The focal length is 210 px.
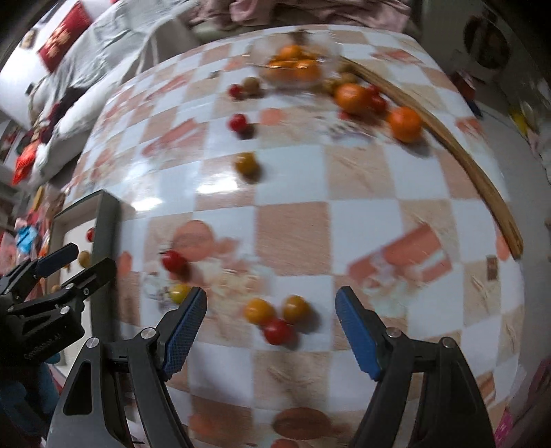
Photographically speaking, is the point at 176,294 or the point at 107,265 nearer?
the point at 107,265

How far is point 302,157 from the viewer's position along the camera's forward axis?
196mm

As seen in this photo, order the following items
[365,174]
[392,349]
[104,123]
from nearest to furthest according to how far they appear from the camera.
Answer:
1. [392,349]
2. [365,174]
3. [104,123]

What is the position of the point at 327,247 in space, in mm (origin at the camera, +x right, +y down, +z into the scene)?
(47, 10, 170)

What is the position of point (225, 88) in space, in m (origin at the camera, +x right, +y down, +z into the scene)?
(-0.067, -0.217, 0.253)

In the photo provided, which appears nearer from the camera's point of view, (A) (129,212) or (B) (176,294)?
(B) (176,294)

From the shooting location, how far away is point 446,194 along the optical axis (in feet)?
0.508

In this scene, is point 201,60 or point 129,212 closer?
point 129,212

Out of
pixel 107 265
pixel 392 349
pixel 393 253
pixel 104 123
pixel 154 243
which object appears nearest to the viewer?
pixel 392 349

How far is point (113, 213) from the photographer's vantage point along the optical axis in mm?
229

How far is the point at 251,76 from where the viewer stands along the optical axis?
250 mm

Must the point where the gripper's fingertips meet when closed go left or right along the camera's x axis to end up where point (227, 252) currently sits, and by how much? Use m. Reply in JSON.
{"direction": "left", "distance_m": 0.039}

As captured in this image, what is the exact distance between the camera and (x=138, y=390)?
0.042 m

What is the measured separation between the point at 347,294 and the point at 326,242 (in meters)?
0.072

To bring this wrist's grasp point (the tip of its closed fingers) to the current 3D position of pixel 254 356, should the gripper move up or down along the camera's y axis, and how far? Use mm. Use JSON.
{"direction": "down", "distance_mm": 66}

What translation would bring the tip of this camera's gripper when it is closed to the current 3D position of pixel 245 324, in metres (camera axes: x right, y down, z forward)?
(-0.023, 0.039, 0.038)

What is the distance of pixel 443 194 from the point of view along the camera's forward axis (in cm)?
15.6

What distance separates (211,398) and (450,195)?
30.9 cm

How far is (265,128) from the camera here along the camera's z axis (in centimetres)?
21.5

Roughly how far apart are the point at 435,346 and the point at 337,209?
0.445ft

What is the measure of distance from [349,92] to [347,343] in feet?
0.785

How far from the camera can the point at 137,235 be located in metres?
0.217

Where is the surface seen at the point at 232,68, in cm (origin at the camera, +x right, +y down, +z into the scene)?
(-6.4, -27.8, 26.8)

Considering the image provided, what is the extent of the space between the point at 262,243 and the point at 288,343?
87mm

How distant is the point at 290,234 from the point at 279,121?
0.132 m

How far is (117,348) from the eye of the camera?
61 millimetres

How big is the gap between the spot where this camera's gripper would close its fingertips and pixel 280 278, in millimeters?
43
